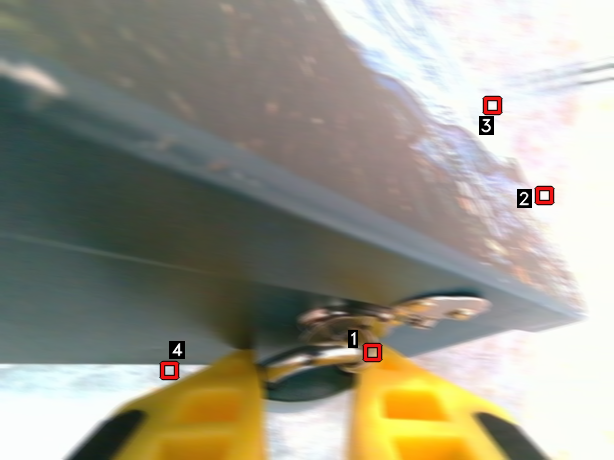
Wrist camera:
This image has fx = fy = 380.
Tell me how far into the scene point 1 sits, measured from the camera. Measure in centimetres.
7.5

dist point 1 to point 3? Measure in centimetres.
36.1

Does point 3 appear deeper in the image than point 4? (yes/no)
Yes.

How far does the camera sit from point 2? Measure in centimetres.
49.2

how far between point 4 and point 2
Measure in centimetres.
51.2

